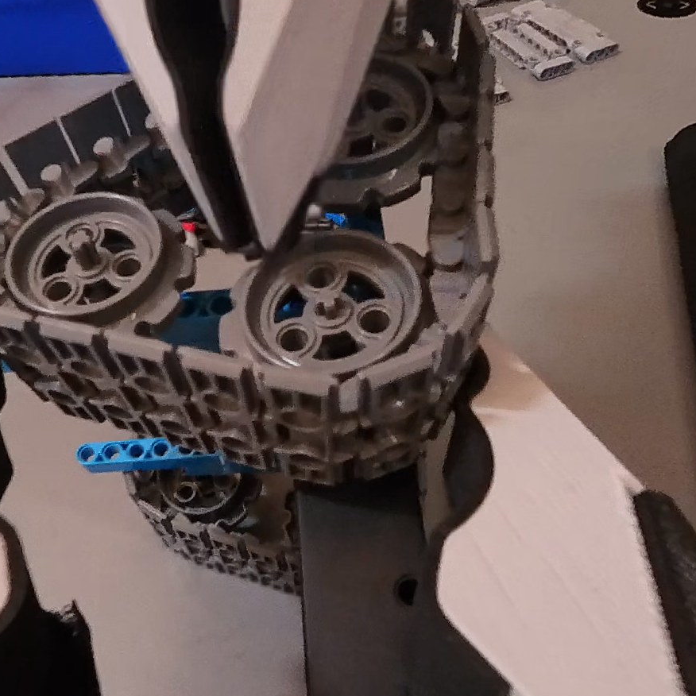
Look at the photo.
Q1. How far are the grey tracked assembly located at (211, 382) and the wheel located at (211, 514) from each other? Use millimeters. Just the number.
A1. 94

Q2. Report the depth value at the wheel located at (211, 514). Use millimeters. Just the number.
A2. 179

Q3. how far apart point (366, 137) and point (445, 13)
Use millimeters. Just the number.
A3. 27

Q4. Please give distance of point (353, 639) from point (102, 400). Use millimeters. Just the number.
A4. 65

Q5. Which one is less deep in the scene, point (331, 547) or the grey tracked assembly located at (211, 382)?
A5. grey tracked assembly located at (211, 382)

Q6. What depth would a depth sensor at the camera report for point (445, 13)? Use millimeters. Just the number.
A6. 134

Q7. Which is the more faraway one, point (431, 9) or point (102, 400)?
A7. point (431, 9)

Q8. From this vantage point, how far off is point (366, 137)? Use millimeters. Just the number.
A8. 135

